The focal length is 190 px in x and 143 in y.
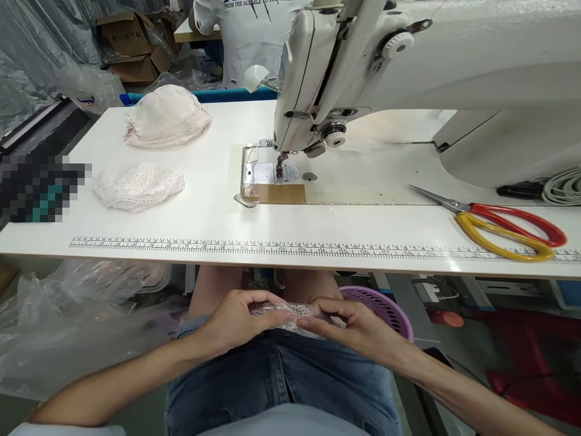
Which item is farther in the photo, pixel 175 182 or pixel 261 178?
pixel 261 178

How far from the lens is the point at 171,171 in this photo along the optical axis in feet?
0.897

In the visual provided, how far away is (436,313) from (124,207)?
125.8 cm

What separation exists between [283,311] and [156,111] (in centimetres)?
49.0

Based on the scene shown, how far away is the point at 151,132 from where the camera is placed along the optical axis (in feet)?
0.983

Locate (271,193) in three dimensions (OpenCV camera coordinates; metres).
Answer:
(-0.031, -0.053, 0.315)

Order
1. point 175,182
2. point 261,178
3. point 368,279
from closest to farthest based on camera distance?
1. point 175,182
2. point 261,178
3. point 368,279

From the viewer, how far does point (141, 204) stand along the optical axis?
0.773 feet

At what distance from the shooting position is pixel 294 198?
0.317 metres

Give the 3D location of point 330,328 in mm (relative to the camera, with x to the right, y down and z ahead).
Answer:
(40, 163, 238)

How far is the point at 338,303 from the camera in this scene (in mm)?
256

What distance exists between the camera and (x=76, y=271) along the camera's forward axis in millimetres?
516

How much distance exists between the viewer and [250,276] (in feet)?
3.162

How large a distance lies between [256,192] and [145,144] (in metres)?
0.270

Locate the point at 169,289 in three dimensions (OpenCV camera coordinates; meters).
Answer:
(-0.564, 0.469, 0.787)

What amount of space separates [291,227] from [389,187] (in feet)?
0.610

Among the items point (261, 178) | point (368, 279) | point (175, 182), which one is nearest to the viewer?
point (175, 182)

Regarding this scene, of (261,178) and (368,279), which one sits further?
(368,279)

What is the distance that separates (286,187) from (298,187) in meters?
0.020

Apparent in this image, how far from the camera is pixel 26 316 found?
310 millimetres

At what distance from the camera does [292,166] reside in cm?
35.8

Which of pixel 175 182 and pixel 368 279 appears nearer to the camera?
pixel 175 182

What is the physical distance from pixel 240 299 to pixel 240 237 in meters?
0.101
